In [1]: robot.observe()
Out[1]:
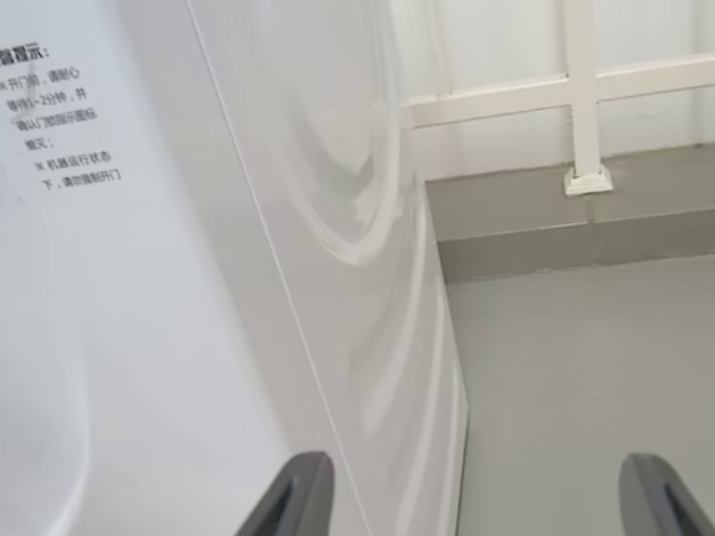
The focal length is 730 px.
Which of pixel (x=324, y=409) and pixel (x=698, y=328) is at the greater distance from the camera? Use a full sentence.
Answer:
Of pixel (x=324, y=409) and pixel (x=698, y=328), the more distant from the viewpoint is pixel (x=698, y=328).
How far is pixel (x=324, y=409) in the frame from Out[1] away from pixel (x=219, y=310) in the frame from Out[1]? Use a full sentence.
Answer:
Taking depth into account, pixel (x=324, y=409) in the frame from Out[1] and pixel (x=219, y=310) in the frame from Out[1] are 10.2 cm apart.
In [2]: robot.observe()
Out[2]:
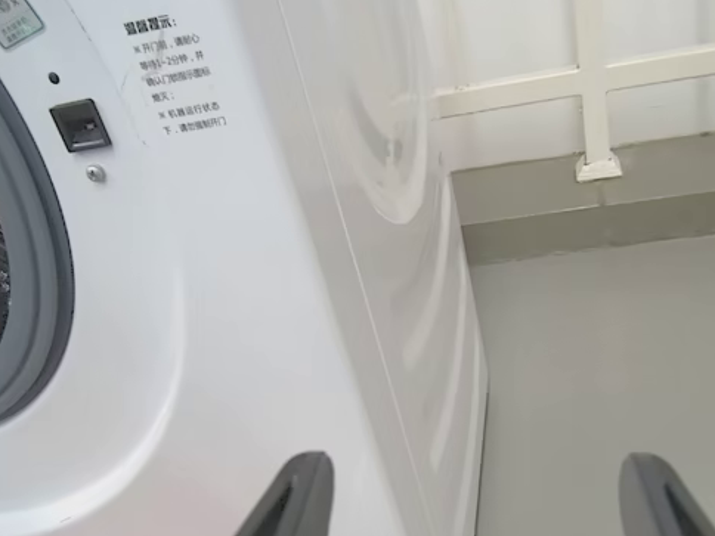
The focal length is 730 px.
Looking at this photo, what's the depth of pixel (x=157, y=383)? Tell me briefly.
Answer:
From the lens, pixel (x=157, y=383) is about 42.8 cm away.
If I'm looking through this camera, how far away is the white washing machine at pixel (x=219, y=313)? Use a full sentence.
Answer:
The white washing machine at pixel (x=219, y=313) sits 38.1 cm from the camera.
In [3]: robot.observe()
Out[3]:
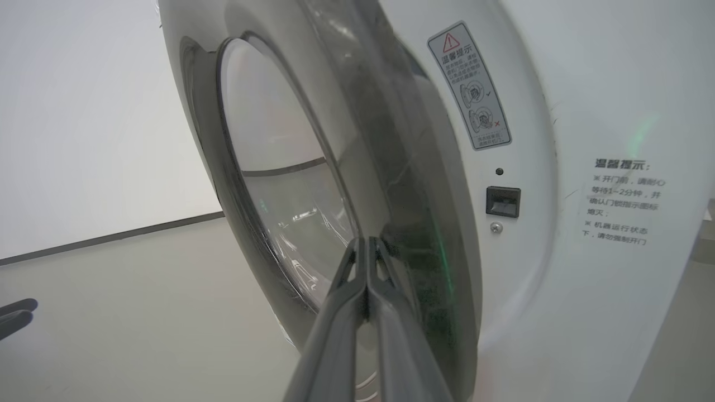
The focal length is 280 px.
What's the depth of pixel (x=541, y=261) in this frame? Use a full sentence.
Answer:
In this image, the depth of pixel (x=541, y=261) is roughly 18.1 cm.
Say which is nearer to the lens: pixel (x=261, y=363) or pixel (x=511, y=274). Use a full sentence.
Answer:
Of the two, pixel (x=261, y=363) and pixel (x=511, y=274), the one nearest the camera is pixel (x=511, y=274).
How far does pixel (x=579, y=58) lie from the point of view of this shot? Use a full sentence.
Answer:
By my estimate, pixel (x=579, y=58) is 12.5 cm from the camera.
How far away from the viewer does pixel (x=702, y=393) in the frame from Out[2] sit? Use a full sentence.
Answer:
The camera's distance to pixel (x=702, y=393) in the frame from Out[2] comes out to 76.2 cm.
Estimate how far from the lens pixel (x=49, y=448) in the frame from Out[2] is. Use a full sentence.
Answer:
The z-distance from the camera to pixel (x=49, y=448) in the frame from Out[2] is 48.4 cm.
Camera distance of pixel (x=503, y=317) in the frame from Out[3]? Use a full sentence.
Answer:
The range from the camera to pixel (x=503, y=317) in the frame from Out[3] is 22.1 cm.
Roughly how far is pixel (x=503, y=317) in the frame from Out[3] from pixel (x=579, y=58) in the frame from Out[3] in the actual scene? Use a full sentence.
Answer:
Pixel (x=579, y=58) in the frame from Out[3] lies at a distance from pixel (x=503, y=317) in the frame from Out[3] of about 19.2 cm.
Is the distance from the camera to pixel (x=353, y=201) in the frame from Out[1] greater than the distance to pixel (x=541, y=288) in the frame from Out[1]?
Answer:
Nope
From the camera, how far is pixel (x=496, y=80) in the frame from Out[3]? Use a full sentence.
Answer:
Pixel (x=496, y=80) in the frame from Out[3] sits 16.5 cm from the camera.
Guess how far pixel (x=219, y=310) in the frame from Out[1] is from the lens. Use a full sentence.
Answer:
The distance between the lens and pixel (x=219, y=310) in the frame from Out[1] is 28.6 cm.
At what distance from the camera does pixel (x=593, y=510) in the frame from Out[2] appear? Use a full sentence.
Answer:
The picture puts pixel (x=593, y=510) in the frame from Out[2] at a depth of 65.6 cm.
